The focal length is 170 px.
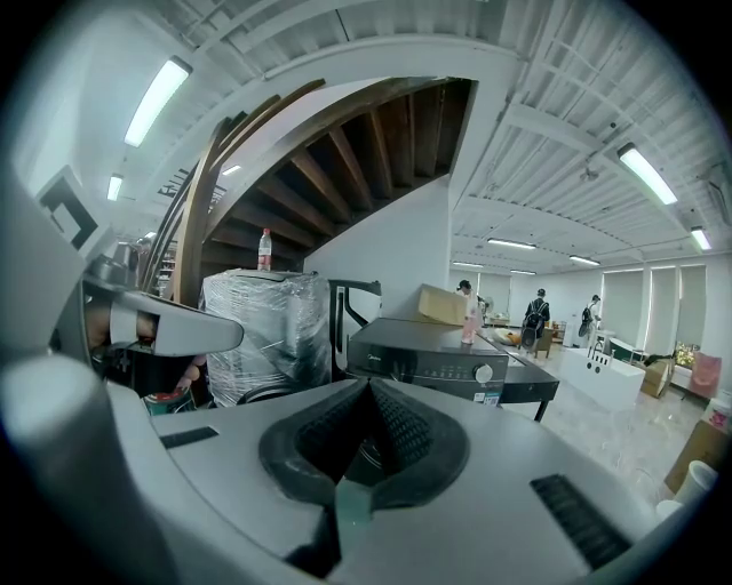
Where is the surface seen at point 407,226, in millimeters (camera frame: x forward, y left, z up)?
(1905, -436, 790)

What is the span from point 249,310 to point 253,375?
313 millimetres

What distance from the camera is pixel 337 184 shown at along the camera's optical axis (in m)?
1.368

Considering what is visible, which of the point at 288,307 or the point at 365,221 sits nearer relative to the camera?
the point at 288,307

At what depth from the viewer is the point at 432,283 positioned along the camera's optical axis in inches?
76.15

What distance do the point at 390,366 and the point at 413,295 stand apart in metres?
1.471

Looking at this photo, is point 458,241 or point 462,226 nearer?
point 462,226

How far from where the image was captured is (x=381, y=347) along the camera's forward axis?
1.925 feet

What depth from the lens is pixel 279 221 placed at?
138.7cm

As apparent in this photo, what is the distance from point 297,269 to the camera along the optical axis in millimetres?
2145

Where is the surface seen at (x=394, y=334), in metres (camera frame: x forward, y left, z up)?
(0.738, -0.104, -0.173)

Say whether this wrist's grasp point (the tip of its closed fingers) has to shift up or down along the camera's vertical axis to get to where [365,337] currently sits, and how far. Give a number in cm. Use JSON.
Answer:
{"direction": "down", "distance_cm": 11.6}

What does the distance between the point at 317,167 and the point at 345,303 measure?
1112mm

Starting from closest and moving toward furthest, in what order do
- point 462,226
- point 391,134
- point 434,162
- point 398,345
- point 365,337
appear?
point 398,345
point 365,337
point 391,134
point 434,162
point 462,226

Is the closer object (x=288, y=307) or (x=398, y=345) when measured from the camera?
(x=398, y=345)

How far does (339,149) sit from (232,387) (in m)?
1.544

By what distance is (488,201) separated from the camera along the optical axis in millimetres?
2278

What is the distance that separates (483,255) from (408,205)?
11.354ft

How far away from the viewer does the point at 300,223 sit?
1565 millimetres

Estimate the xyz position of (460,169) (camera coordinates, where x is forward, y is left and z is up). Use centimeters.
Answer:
(147.5, -95.7, 133.1)

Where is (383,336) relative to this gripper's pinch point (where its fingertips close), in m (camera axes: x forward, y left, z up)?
(0.587, -0.062, -0.119)

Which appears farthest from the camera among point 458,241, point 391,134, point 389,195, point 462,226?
point 458,241

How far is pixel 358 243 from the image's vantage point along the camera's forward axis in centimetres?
199.4

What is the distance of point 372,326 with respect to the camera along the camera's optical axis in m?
0.868

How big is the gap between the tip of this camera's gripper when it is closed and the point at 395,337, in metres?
0.601

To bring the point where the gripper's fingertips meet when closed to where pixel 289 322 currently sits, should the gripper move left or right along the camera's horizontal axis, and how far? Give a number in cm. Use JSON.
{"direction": "left", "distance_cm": 36.2}

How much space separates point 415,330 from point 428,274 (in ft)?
4.111
